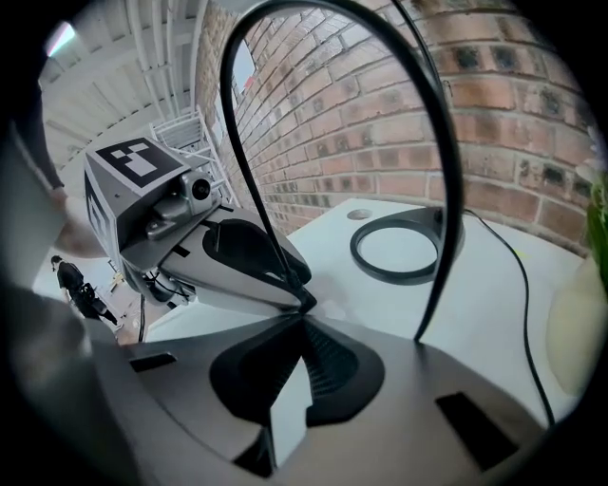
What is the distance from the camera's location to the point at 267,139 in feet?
1.83

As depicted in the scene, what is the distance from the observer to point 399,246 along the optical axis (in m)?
0.19

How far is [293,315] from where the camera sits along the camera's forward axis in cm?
10.1

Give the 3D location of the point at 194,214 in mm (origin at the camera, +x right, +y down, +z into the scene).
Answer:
(-87, -23, 97)

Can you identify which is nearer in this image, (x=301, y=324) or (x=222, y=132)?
(x=301, y=324)

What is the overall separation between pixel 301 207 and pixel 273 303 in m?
0.60

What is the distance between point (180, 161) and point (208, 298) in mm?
113

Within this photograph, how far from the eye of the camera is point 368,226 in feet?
0.77

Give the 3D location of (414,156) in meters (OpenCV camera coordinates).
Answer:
(0.223, -0.173, 0.218)

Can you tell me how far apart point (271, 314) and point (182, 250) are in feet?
0.24

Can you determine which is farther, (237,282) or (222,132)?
(222,132)

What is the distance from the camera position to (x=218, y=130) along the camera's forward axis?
0.97 meters

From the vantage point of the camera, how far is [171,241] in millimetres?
74

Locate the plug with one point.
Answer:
[304, 303]

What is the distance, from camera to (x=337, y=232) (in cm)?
27.1

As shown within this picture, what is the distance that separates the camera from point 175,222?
0.259 ft

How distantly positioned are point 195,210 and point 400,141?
1.181 feet

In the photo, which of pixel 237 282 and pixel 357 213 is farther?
pixel 357 213
